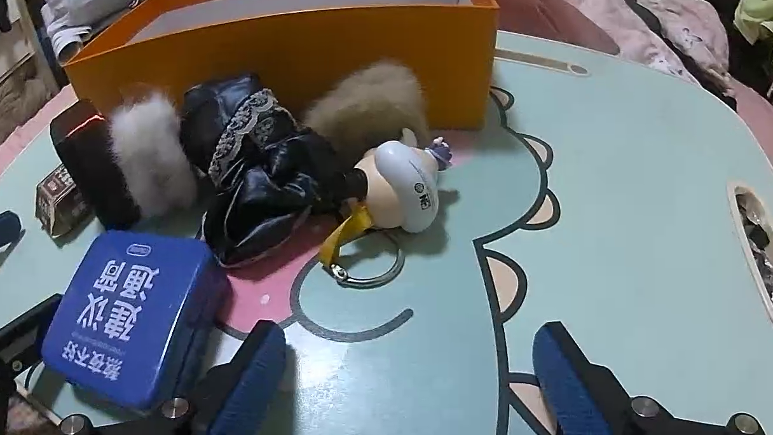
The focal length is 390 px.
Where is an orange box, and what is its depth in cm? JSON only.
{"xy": [301, 27], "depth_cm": 15.5}
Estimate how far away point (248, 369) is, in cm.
9.1
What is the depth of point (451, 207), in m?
0.166
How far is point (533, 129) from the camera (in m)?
0.205
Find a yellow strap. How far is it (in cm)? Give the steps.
Position in the image: (358, 222)
Edge pixels: (319, 259), (368, 211)
Size in pixels = √((368 - 319)² + (259 - 211)²) = 69 px
True size ≈ 2.5 cm
Depth = focal length × true size / size in pixels = 390 × 2.5 / 69 = 14.1 cm
